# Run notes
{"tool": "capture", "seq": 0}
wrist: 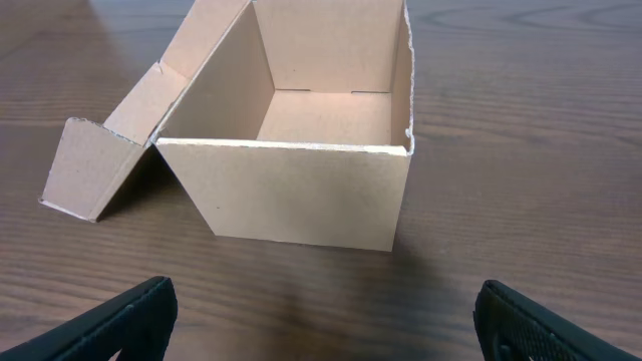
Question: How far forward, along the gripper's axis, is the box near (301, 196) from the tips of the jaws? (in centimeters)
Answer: 9.7 centimeters

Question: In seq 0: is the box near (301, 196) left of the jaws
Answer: Yes

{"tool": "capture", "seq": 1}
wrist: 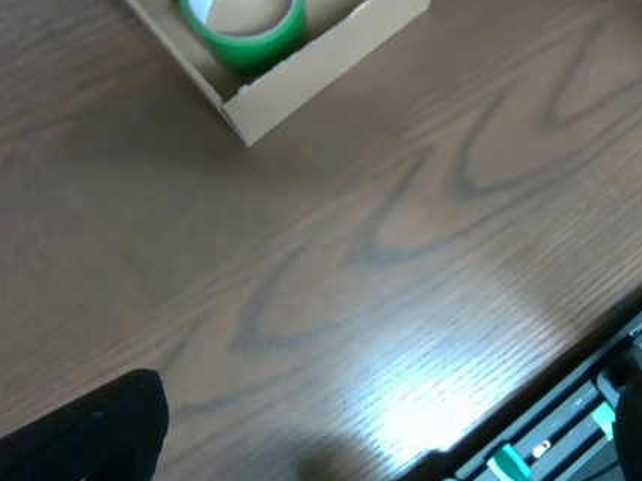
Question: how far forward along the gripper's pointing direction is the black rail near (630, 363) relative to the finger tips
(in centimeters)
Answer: 21.3 centimeters

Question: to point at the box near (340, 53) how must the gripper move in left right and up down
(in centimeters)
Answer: 3.5 centimeters to the left, then 2.9 centimeters up

